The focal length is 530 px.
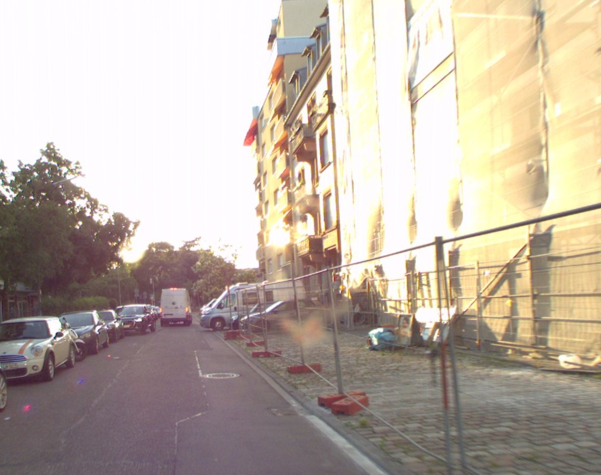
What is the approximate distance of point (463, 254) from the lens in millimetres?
13832

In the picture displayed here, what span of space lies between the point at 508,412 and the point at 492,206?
1002 centimetres

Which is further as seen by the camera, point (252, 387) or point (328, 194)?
point (328, 194)

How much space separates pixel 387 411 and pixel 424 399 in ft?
3.12

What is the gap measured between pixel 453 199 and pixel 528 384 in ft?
31.7

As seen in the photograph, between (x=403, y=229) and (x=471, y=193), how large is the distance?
2.09 m

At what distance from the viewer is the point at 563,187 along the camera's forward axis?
1355 centimetres

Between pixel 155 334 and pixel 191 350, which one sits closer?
pixel 191 350

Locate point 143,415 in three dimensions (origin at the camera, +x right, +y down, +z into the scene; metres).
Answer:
(-2.20, 2.44, 6.87)

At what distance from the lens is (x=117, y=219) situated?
3677 cm

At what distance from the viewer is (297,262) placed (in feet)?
131

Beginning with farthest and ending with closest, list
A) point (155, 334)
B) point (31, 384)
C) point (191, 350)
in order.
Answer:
point (155, 334) → point (191, 350) → point (31, 384)

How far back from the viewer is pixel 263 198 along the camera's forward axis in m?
53.6

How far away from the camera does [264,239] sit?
2293 inches

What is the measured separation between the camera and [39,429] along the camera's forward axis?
19.7 ft

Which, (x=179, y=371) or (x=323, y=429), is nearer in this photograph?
(x=323, y=429)

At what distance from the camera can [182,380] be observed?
10.3 m

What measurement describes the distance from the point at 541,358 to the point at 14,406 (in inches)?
382

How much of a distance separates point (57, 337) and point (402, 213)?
14.3 meters

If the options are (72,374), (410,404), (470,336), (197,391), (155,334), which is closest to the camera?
(410,404)

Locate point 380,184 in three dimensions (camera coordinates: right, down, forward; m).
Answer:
(2.52, -1.75, 19.91)

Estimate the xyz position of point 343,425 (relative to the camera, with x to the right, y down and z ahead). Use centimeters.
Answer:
(48, 226, 645)

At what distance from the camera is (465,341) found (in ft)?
44.8
